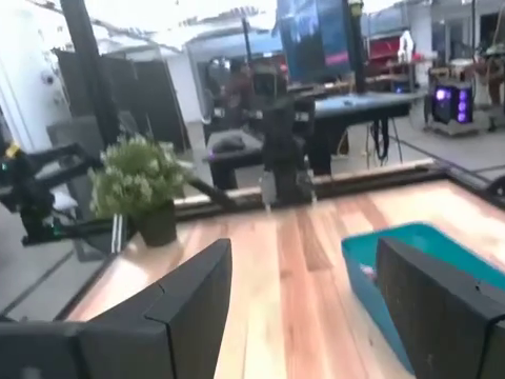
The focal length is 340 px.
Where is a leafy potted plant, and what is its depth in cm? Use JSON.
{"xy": [139, 180], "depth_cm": 59.9}
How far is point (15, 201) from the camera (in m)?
0.763
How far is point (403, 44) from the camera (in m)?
5.210
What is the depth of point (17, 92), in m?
3.600
